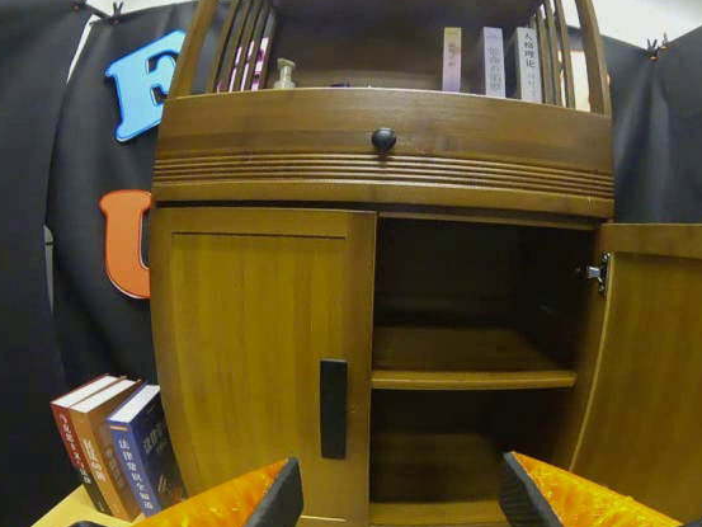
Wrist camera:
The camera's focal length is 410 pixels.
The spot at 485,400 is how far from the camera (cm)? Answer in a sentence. The depth of the spot at 485,400 is 75.6 cm.
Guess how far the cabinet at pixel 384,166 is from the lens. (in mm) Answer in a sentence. The z-distance from the camera to the cabinet at pixel 384,166 is 413 mm.
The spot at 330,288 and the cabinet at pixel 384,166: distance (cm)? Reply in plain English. Straight-line distance, the spot at 330,288 to the cabinet at pixel 384,166: 15.7 cm.
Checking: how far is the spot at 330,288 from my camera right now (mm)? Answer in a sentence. The spot at 330,288 is at a depth of 437 mm.
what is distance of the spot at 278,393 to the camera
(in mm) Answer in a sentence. Along the camera's viewing axis, the spot at 278,393 is 455 mm out.
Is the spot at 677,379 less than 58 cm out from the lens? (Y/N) Y
